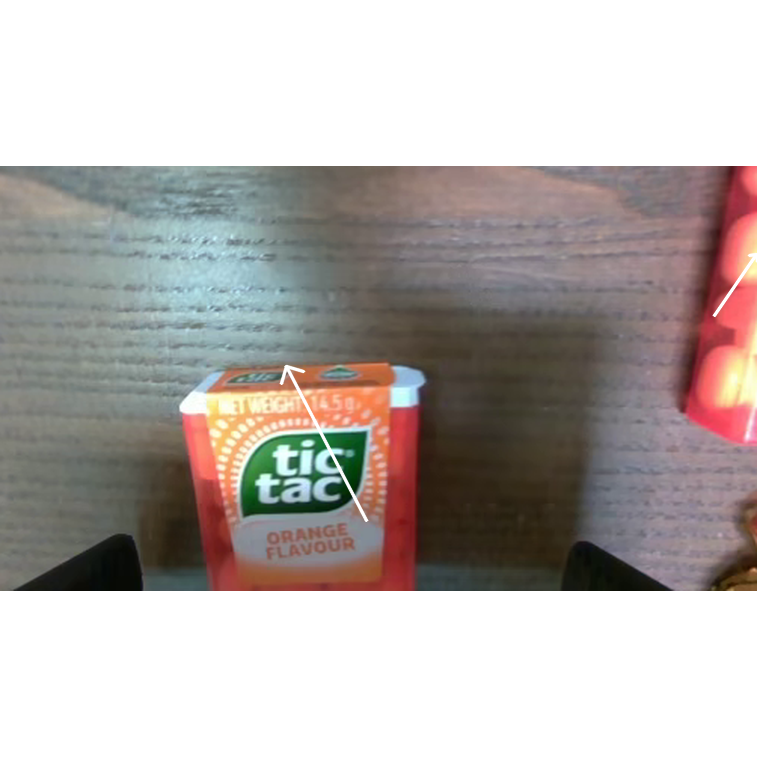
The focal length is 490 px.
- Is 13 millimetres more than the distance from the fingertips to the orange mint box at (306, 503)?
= no
